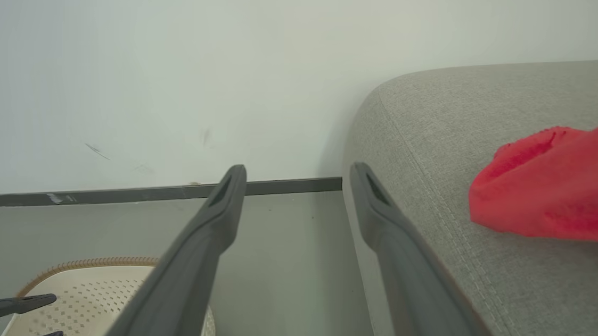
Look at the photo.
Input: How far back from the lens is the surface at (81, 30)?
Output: 38.2 cm
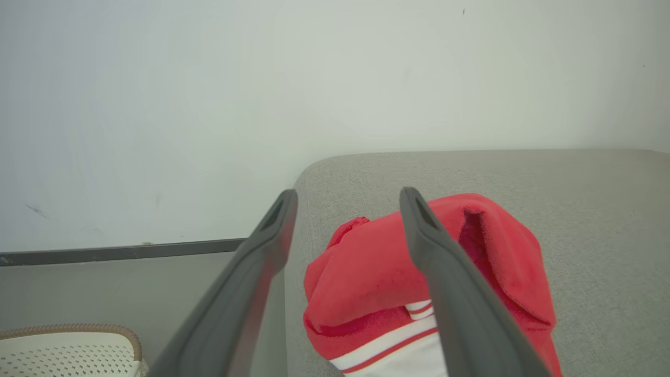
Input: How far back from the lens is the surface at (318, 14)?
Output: 38.9 cm
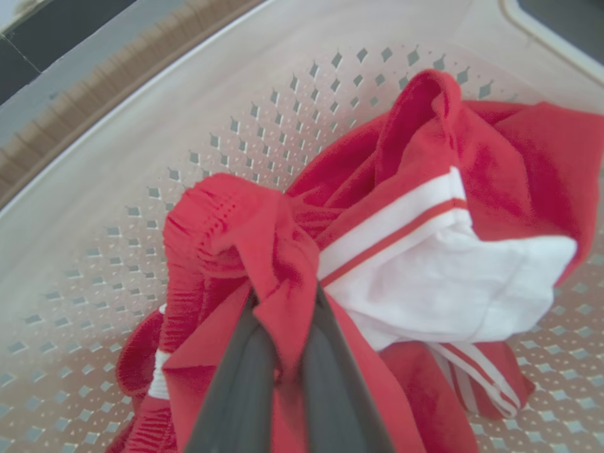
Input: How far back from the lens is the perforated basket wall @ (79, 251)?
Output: 12.3 cm
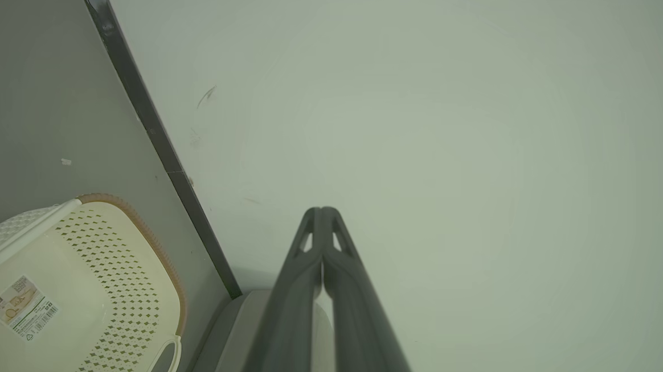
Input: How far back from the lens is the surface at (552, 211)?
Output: 49.1 cm
